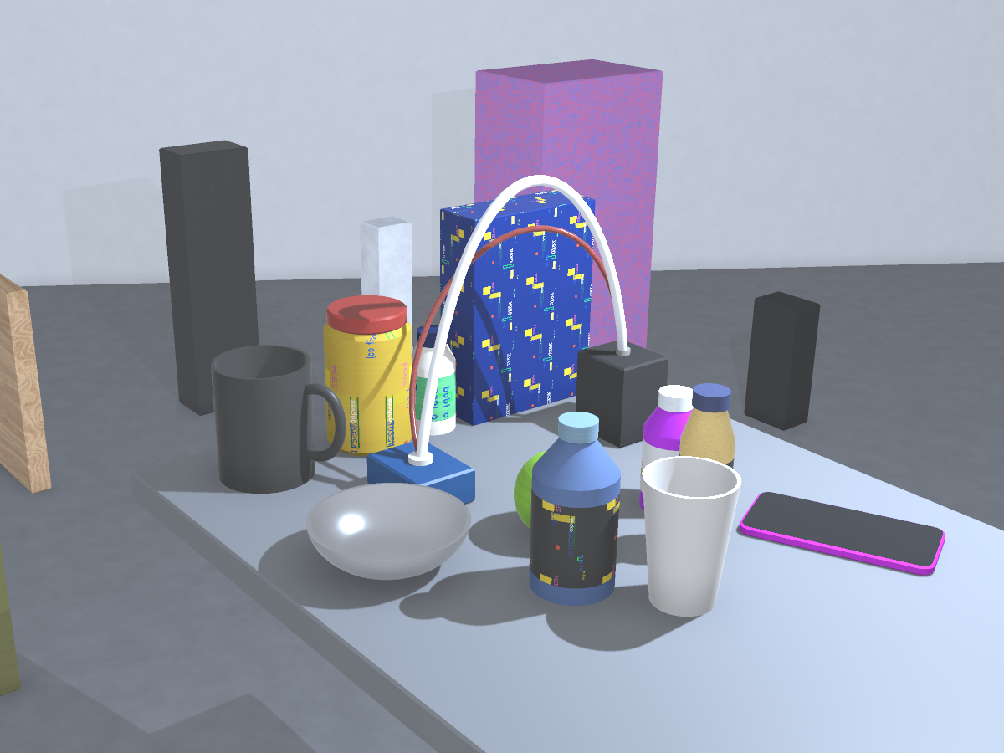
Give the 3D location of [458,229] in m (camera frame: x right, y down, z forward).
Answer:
(-0.042, -0.141, 1.232)

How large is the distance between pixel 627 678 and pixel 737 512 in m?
0.277

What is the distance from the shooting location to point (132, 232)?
450.1 centimetres

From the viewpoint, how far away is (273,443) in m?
1.122

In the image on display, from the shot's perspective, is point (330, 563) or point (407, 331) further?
point (407, 331)

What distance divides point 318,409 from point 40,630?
118.2cm

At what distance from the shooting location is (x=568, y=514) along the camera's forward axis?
94.4 cm

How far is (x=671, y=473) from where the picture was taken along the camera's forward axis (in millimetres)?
978

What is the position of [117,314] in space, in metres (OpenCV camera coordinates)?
(-1.271, -0.206, 4.251)

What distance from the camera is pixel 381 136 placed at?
450.2 centimetres

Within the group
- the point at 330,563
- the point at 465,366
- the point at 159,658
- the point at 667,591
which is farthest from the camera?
the point at 159,658

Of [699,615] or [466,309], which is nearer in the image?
[699,615]

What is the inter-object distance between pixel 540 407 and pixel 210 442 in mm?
2134

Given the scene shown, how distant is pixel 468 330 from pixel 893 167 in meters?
3.928

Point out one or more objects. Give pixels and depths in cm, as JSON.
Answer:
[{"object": "bowl", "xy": [388, 529], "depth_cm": 106.5}, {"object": "cup", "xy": [687, 530], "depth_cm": 92.5}]

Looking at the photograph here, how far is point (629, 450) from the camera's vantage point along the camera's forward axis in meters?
1.236

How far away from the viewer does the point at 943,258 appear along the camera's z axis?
497.7 cm

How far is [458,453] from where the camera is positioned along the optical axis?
48.21 inches
